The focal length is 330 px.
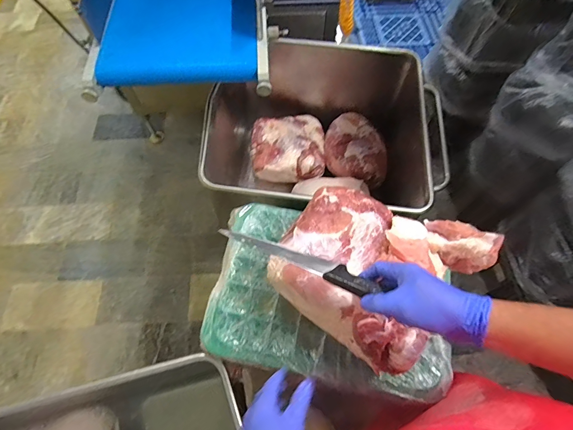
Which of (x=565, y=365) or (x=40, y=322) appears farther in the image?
(x=40, y=322)

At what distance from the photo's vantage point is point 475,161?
1283 mm

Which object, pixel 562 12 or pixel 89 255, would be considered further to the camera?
pixel 89 255

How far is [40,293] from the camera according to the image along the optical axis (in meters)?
1.423

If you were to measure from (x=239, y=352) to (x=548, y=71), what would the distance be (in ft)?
3.876

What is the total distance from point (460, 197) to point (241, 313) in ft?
4.322

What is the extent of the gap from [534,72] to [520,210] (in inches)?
18.94

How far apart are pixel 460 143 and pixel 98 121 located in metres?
1.868

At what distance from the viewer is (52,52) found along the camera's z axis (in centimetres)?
208.3

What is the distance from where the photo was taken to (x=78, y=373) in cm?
128.0

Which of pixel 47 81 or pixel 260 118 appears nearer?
pixel 260 118

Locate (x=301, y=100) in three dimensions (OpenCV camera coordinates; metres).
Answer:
(0.063, -0.493, 1.436)

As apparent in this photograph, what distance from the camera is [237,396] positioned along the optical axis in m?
0.985

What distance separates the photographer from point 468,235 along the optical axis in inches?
23.92

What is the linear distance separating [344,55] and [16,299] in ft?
5.414

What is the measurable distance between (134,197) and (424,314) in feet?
5.040

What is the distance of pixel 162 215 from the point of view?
5.244 ft

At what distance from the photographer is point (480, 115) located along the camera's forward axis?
56.03 inches

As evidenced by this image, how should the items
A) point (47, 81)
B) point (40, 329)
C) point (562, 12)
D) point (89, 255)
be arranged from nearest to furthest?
1. point (562, 12)
2. point (40, 329)
3. point (89, 255)
4. point (47, 81)

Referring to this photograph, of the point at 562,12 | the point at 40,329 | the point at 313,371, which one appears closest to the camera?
the point at 313,371

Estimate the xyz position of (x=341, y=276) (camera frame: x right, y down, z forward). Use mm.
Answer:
(77, 87, 473)

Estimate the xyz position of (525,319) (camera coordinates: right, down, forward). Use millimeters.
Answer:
(249, 109, 349)

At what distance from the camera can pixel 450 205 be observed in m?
1.644
